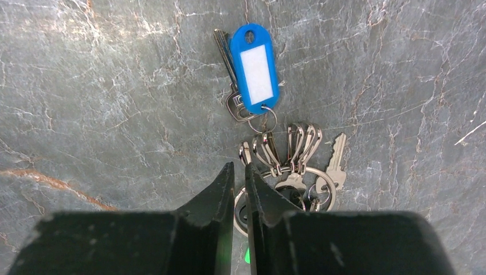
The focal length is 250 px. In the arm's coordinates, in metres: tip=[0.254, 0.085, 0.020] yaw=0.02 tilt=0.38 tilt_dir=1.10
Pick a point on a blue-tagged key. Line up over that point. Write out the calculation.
Blue-tagged key: at (250, 43)
Spot straight below the gripper: (235, 153)
Gap right in the image ≈ 0.007 m
Gap up in the image ≈ 0.069 m
Image right, in the arm's axes = (cos(yaw), sin(yaw)) = (cos(0.02), sin(0.02)) = (1.000, 0.020)
Image up, in the arm's axes = (-sin(yaw), cos(yaw)) = (-0.020, 1.000)
Move = gap right × image right + gap up × image up = 0.007 × (1.000, 0.020) + 0.069 × (-0.020, 1.000) = (0.006, 0.069) m
Goal = tip + move = (0.254, 0.085) + (0.006, 0.069) = (0.260, 0.154) m
Distance to move = √(0.006² + 0.069²) = 0.069 m
Lined up before the move (within 0.02 m)? 0.069 ≥ 0.02, so no
